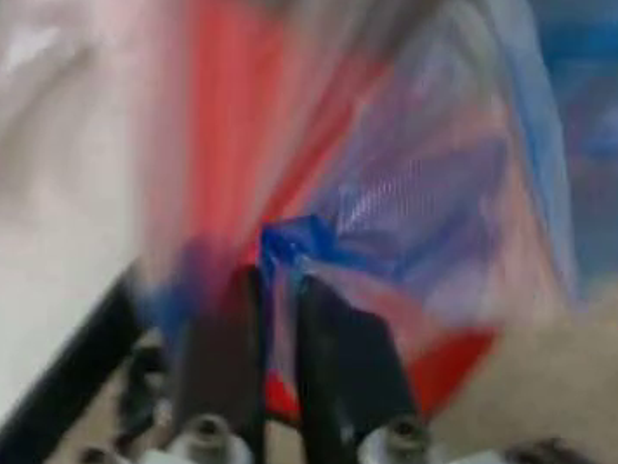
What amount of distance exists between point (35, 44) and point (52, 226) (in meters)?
0.10

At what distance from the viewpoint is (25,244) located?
1.278 ft

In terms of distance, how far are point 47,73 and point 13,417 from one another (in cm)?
19.8

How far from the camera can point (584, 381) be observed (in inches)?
15.14

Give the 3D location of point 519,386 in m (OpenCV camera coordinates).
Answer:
(0.138, 0.078, 0.393)

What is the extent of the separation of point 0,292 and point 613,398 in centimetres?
41.1

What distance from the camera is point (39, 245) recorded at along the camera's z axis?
0.40 meters

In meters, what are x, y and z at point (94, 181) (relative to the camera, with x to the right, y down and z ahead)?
(-0.169, -0.030, 0.430)

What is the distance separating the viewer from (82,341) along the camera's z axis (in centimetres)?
44.2

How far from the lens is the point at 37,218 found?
0.39 meters

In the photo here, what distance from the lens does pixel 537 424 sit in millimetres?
375

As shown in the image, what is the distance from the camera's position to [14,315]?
39.1 cm

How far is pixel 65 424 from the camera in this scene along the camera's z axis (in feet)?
1.43

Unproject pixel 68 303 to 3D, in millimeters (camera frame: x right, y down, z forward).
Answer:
(-192, 42, 428)

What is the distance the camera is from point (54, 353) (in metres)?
0.42
